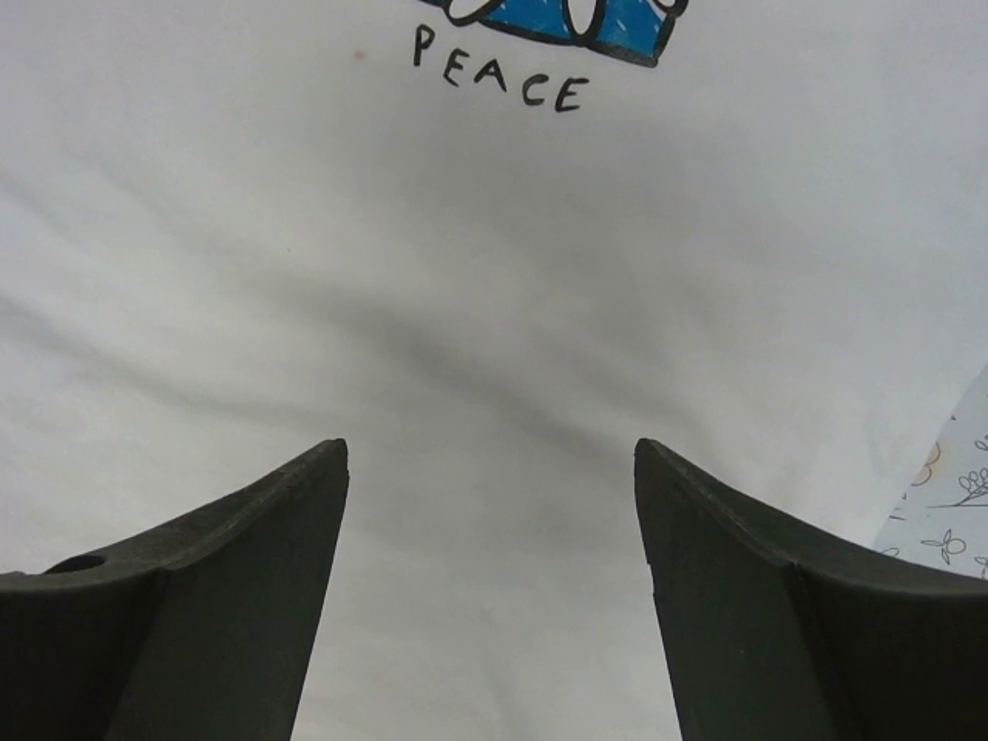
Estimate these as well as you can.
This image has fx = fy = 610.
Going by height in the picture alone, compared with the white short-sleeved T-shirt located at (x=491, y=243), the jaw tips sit lower.
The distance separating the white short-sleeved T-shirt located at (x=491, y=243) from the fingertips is 2.5 inches.
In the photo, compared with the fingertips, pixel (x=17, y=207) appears higher.
